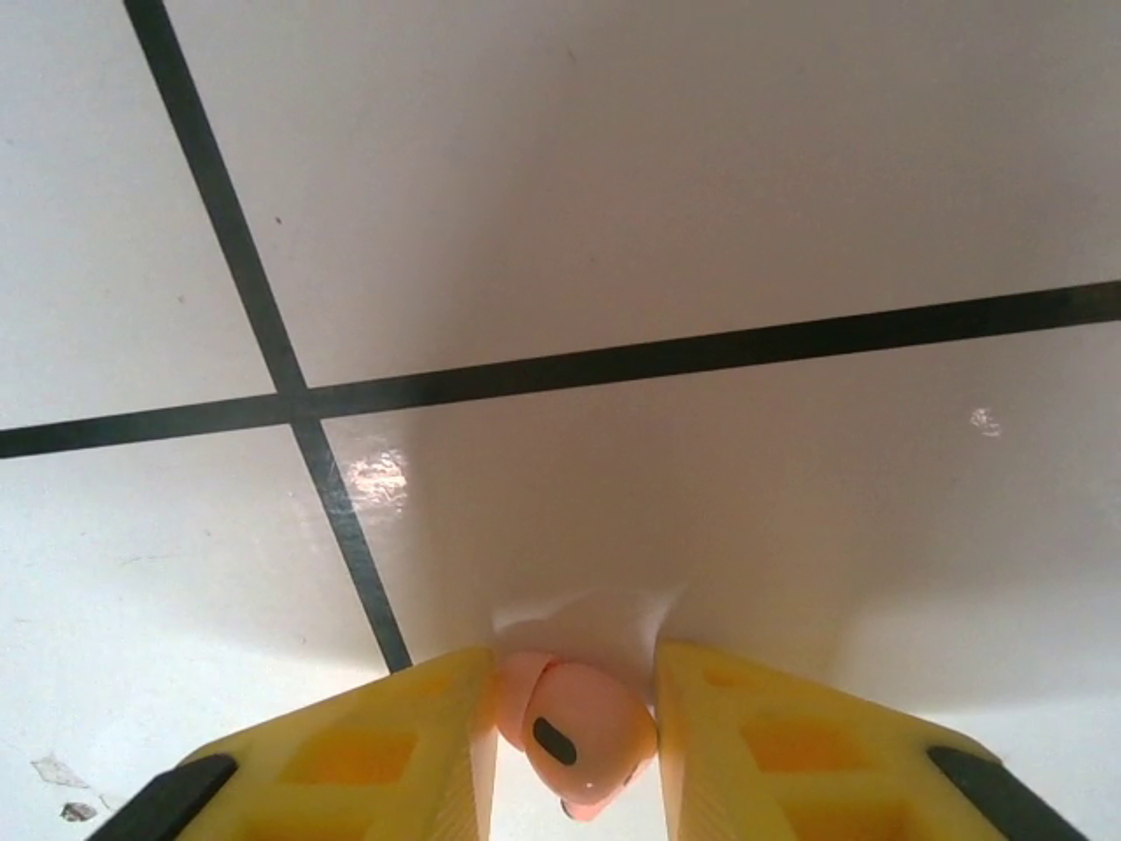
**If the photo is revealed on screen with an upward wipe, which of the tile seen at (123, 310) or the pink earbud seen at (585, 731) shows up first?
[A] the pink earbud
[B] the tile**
[A]

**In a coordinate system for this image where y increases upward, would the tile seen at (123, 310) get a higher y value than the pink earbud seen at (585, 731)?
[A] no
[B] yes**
[B]

